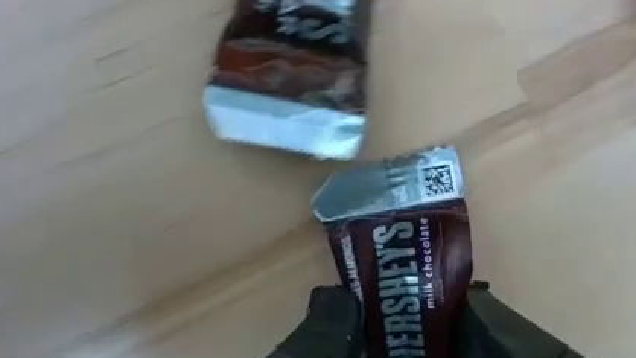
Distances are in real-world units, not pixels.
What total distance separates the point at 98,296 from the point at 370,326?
55mm

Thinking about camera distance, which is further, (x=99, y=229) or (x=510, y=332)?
(x=99, y=229)

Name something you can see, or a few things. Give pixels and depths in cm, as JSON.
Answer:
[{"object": "tabletop", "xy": [57, 232], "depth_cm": 10.2}, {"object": "brown chocolate bar", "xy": [405, 316], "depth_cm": 9.2}]

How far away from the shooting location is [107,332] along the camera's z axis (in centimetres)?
10.2

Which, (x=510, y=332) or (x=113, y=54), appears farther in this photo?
(x=113, y=54)

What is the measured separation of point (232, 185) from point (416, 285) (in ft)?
0.134

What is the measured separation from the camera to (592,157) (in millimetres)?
94

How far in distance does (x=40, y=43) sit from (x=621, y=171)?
0.378 feet

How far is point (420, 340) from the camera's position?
91 millimetres

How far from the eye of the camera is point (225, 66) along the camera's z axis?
0.297ft

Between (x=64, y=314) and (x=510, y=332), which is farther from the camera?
(x=64, y=314)

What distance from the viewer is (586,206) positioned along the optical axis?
94 millimetres

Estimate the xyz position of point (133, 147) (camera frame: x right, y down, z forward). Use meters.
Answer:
(-0.036, -0.006, 0.100)

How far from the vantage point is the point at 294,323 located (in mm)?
99

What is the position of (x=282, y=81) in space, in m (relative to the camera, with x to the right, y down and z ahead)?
(-0.006, -0.017, 0.090)

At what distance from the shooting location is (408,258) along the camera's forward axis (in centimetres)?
9.1

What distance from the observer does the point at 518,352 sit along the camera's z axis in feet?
0.227

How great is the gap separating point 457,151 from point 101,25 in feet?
0.235
